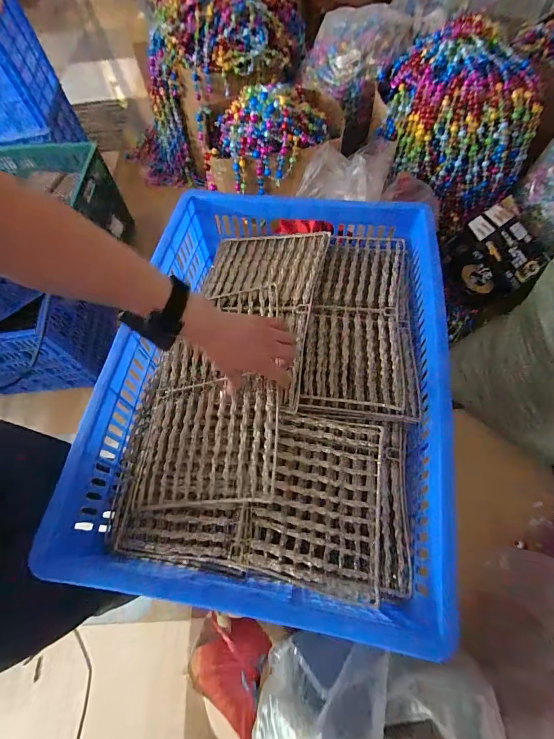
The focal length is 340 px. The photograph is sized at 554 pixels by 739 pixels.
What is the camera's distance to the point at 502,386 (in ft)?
4.135

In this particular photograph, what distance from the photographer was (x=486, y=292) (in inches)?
49.96

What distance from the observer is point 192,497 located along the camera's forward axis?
0.486 metres

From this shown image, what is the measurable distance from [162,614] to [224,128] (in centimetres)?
159.8

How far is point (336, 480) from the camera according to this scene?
0.466 m

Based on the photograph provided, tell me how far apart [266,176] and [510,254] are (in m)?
0.878

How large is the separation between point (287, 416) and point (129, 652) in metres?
1.065

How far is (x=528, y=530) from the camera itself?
3.560 ft

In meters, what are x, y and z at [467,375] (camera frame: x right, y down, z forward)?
(0.747, 0.024, 1.353)

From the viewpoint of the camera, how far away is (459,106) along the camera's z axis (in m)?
1.187

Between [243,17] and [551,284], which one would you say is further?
[243,17]

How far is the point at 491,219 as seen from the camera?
1194mm

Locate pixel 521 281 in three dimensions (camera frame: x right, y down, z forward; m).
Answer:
(0.837, -0.302, 1.179)

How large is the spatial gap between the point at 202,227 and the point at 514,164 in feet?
3.964

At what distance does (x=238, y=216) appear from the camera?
2.258 ft

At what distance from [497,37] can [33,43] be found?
1827 millimetres

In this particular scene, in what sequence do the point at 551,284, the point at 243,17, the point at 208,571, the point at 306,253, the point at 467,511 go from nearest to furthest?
the point at 208,571
the point at 306,253
the point at 551,284
the point at 467,511
the point at 243,17

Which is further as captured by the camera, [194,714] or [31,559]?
[194,714]

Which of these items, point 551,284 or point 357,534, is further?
point 551,284

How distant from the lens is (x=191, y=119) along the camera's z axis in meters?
1.633

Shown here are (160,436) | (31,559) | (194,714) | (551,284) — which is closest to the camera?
(31,559)

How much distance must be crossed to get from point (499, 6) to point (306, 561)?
2.546m

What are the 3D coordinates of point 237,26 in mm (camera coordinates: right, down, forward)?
(-156, -1361, 1371)
